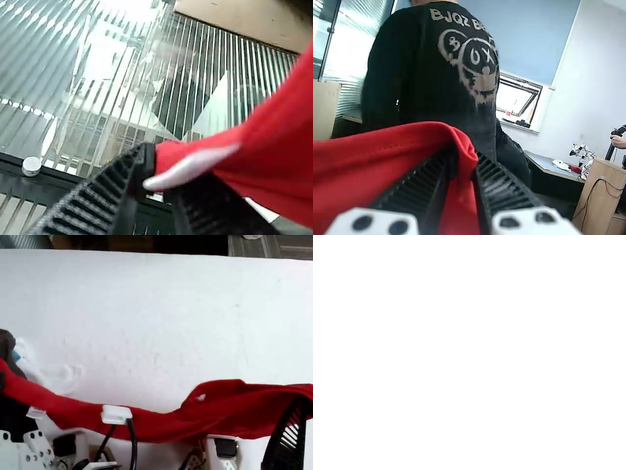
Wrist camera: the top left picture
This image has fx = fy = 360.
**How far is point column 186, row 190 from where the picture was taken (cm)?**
10 cm.

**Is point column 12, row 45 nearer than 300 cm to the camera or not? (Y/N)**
Y.

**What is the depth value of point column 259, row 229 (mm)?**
88 mm.

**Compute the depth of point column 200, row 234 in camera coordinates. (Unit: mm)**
88 mm.

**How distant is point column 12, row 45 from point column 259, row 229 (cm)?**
112 cm.

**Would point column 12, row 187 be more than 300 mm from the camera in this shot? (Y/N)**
Y.

